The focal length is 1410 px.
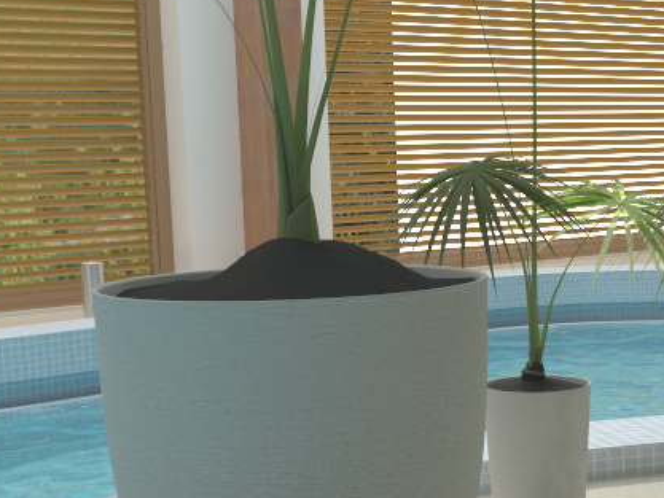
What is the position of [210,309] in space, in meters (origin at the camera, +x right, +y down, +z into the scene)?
(-0.18, 0.09, 2.10)

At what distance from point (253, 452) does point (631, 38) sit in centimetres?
999

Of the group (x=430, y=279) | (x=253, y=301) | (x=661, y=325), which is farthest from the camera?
(x=661, y=325)

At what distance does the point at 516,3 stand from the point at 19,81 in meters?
4.00

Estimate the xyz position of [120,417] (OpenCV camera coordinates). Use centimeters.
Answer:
(-33, 27, 225)

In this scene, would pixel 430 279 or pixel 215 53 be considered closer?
pixel 430 279

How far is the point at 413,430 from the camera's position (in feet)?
7.07

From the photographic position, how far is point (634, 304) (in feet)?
29.2

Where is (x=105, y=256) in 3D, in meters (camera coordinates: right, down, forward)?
(-1.39, 0.06, 8.95)

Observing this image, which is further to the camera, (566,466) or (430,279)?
(566,466)

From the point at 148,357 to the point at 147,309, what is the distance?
73 millimetres

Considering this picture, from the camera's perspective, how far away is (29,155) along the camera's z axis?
865cm

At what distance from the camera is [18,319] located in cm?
796

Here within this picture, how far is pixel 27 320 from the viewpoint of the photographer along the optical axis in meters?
7.87

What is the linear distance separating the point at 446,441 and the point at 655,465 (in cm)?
159

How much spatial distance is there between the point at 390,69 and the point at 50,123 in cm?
259

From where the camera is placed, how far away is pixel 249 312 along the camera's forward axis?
2.08m

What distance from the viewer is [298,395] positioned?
209cm

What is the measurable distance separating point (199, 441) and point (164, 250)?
6.83 metres

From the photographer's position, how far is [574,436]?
10.1 feet

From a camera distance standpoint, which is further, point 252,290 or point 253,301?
point 252,290

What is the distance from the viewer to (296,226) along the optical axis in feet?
7.79

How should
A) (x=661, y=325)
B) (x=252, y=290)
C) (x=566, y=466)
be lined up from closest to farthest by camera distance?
(x=252, y=290) → (x=566, y=466) → (x=661, y=325)
